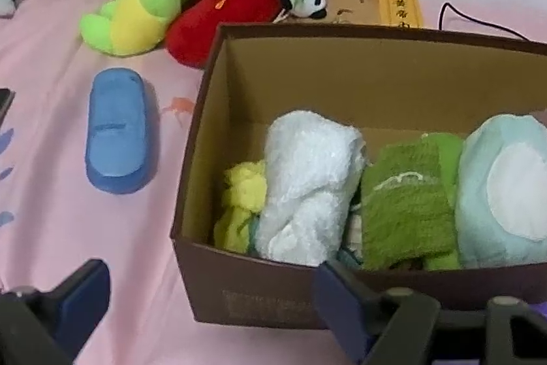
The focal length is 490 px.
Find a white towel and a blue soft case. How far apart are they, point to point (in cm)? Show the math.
White towel: at (307, 193), depth ≈ 28.4 cm
Blue soft case: at (118, 141), depth ≈ 43.3 cm
Offset across the image ≈ 14.9 cm
Depth offset = 43.3 − 28.4 = 14.9 cm
Distance = √(offset across the image² + depth offset²) = √(14.9² + 14.9²) = 21.1 cm
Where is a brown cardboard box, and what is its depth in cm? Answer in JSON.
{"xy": [392, 43], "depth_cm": 38.1}
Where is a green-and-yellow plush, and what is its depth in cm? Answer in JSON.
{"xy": [144, 4], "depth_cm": 52.0}
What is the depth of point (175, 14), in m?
0.545
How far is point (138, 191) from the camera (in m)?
0.437
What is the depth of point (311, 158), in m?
0.287
